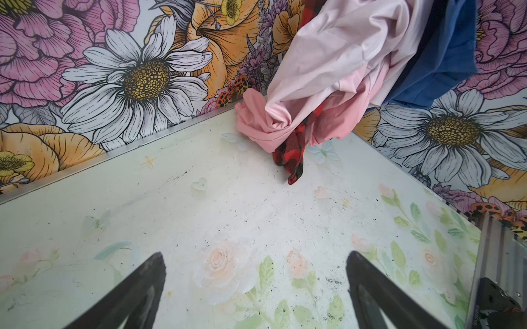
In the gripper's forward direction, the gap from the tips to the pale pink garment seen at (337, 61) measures 26.8 centimeters.
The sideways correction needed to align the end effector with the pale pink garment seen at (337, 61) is 13.3 centimeters right.
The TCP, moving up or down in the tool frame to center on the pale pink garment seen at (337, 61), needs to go 8.6 centimeters up.
